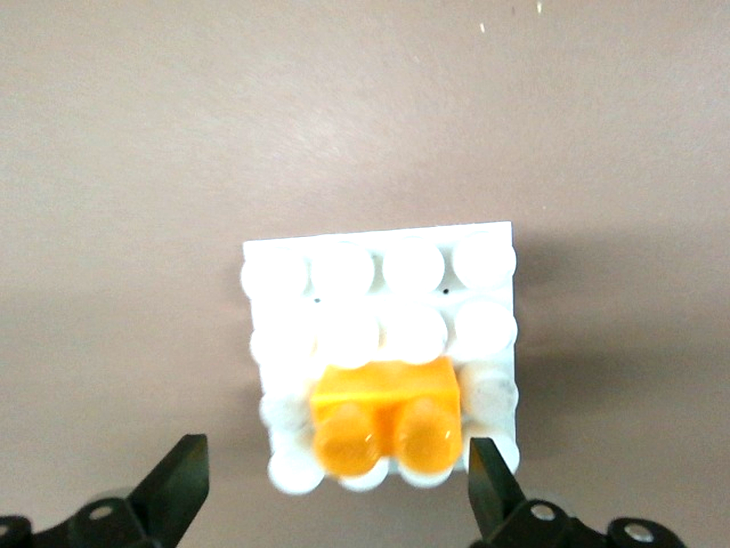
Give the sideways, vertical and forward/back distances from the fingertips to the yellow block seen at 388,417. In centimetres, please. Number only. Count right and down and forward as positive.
[1.9, -0.3, 2.1]
